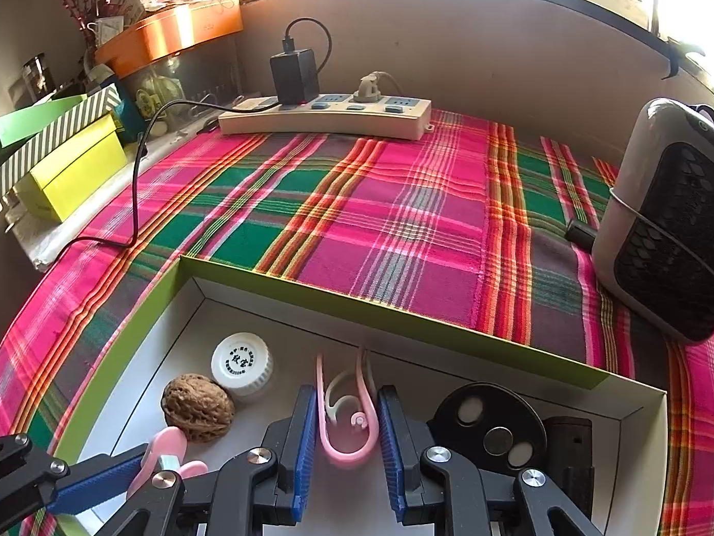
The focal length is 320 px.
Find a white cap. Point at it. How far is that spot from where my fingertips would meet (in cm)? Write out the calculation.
Where the fingertips would meet: at (346, 402), depth ≈ 12.9 cm
White cap: at (241, 364), depth ≈ 12.4 cm
Ahead = object depth - fingertip depth = 12.4 - 12.9 = -0.5 cm
Right of the fingertips ≈ -4.3 cm
Down from the fingertips ≈ -1.7 cm
Straight-line distance = √(ahead² + right² + down²) = √((-0.5)² + (-4.3)² + (-1.7)²) = 4.7 cm
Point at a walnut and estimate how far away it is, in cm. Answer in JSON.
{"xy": [197, 408], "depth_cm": 10.8}
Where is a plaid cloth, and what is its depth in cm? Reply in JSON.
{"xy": [397, 212], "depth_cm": 20.1}
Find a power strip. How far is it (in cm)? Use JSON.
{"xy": [325, 117], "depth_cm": 28.3}
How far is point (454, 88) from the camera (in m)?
0.340
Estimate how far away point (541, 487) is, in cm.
5.9
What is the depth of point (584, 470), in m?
0.082
